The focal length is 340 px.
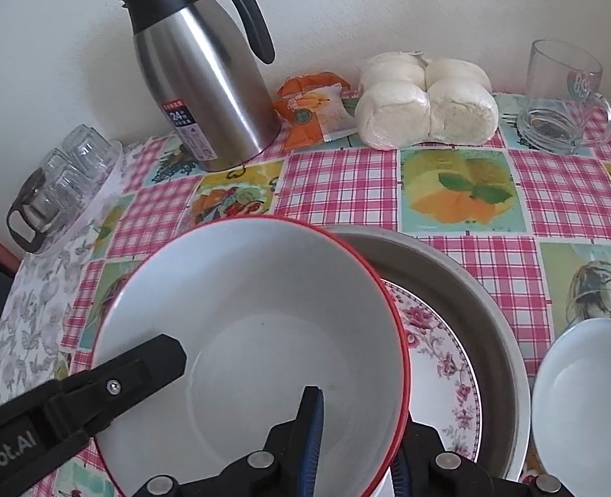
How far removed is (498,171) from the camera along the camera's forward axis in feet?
0.944

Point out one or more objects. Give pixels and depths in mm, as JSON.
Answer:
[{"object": "floral plate", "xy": [444, 360], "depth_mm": 168}, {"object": "smaller white bowl", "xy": [602, 409], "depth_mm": 132}, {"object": "metal pan", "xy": [482, 300], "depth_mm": 168}, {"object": "red-rimmed white bowl", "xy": [254, 327], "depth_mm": 149}, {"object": "checked tablecloth", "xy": [471, 192], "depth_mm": 282}, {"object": "orange packet", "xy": [311, 109], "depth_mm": 357}]

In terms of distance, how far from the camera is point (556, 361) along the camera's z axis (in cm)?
14.8

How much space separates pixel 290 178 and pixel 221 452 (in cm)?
28.8

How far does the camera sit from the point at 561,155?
0.932 ft

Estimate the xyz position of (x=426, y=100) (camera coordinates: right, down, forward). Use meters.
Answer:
(0.109, -0.146, 0.287)

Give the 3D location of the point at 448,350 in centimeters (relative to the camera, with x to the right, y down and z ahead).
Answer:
(7.8, 5.4, 16.4)

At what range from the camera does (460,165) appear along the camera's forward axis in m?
0.303

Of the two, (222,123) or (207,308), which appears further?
(222,123)

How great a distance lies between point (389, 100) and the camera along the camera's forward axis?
0.291 m

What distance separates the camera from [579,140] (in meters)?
0.265

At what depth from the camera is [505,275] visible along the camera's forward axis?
0.231m

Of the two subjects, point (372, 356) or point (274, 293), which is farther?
point (274, 293)

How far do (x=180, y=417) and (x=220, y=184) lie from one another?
0.312 metres

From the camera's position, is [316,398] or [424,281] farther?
[424,281]

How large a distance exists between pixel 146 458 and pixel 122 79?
1.985 ft

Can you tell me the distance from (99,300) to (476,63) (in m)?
0.589

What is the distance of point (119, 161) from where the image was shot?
0.534 meters
